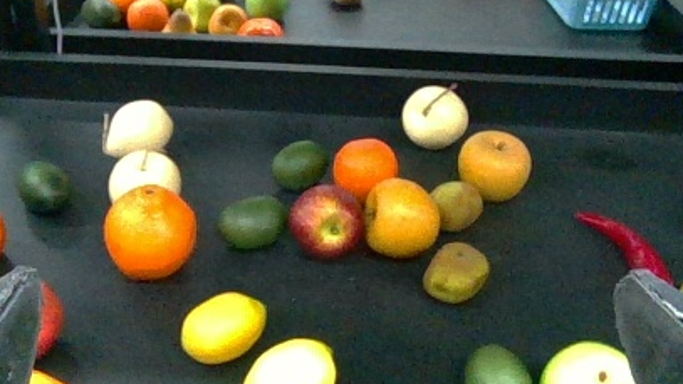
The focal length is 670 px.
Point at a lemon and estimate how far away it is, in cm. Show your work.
Pixel: (225, 324)
Edges: (182, 327), (264, 327)
Size in the image = 264 - 182 = 82 px
True size ≈ 7.6 cm
Depth = focal length * true size / size in the image = 670 * 7.6 / 82 = 62.1 cm
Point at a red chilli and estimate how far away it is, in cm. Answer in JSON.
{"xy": [640, 254], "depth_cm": 71.1}
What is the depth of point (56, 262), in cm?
73.3
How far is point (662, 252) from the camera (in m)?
0.748
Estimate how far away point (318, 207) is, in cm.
71.6
